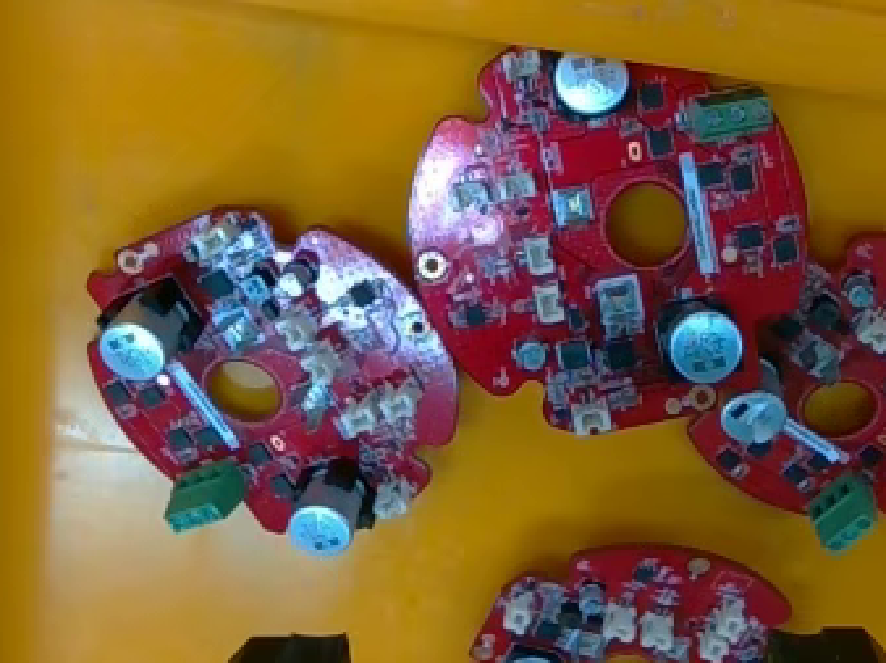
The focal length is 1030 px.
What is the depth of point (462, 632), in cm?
29.8
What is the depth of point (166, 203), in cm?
24.4
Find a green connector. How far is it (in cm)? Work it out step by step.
Location: (850, 509)
Edge pixels: (819, 537), (871, 486)
Apparent size = sqrt((871 - 819)**2 + (537 - 486)**2) = 73 px
Actual size ~ 2.0 cm
Distance from the camera = focal length * actual size / apparent size = 1030 * 2.0 / 73 = 28.2 cm
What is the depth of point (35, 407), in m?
0.26
